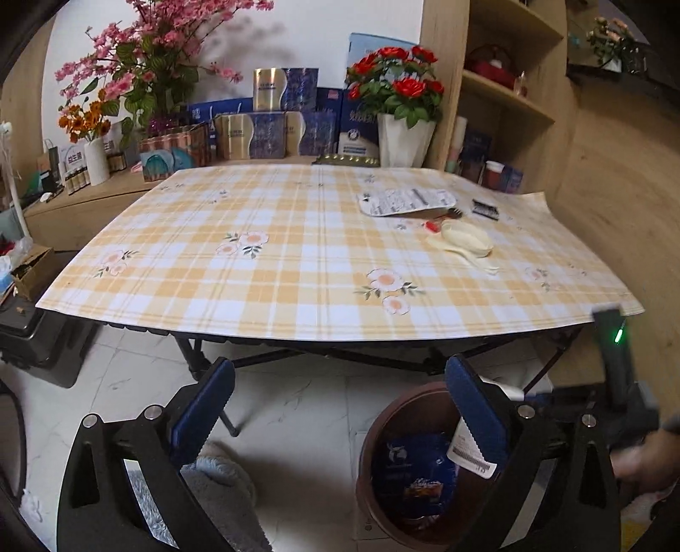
Operator: closer one? the table near <297, 240> / the white printed packet near <405, 201>
A) the table
B) the white printed packet
Robot: A
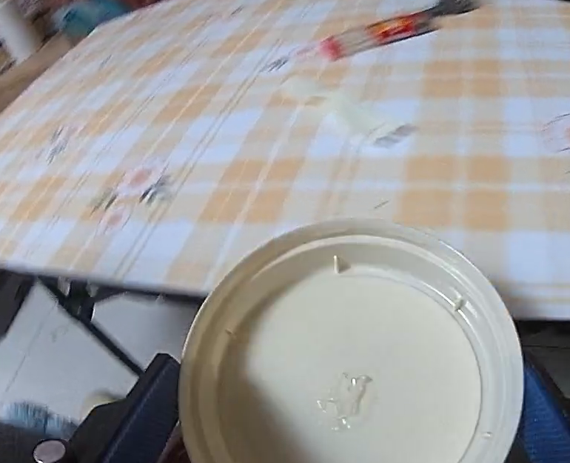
Operator: closer one? the round white plastic lid near <352, 394> / the spot at pixel <119, 40>
A) the round white plastic lid near <352, 394>
B) the spot at pixel <119, 40>
Robot: A
